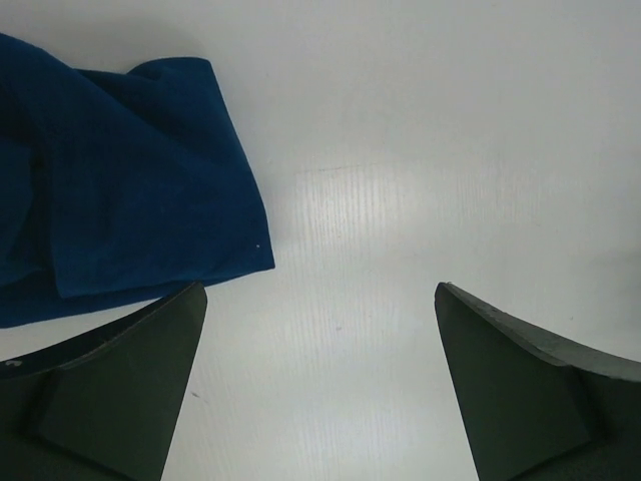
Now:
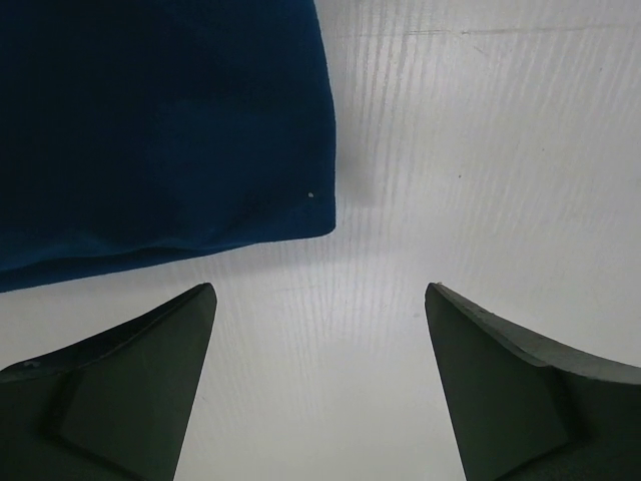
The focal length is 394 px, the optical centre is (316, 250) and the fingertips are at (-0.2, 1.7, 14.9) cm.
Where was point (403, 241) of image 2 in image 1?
[317, 275]
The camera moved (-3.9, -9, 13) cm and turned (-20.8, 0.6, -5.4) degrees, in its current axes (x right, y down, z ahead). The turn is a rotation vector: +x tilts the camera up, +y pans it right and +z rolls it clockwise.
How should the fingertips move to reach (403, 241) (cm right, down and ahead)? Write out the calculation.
In image 1: (317, 275)
Lens distortion: small
Without the rotation = (317, 275) rotated by (20.8, -0.6, 5.4) degrees = (317, 128)
Disparity in y = 128 - 241 = -113 px
Pixels from centre = 128 - 250 = -122 px
Depth = (focal length · move down - pixels from centre · move ahead) / disparity = (394 · (-9) - (-122) · 13) / (-113) = (-3546 - (-1586)) / (-113) = -1960 / (-113) = 17.3 cm
Right of the camera = (x - centre x) · depth / focal length = (403 - 316) · 17.3 / 394 = 3.8 cm
Down from the camera = (y - centre y) · depth / focal length = (241 - 250) · 17.3 / 394 = -0.4 cm
Offset = (right, down, depth) - fingertips = (3.8, -0.4, 17.3) - (-0.2, 1.7, 14.9) = (4.0, -2.1, 2.4) cm
Between the fingers? no
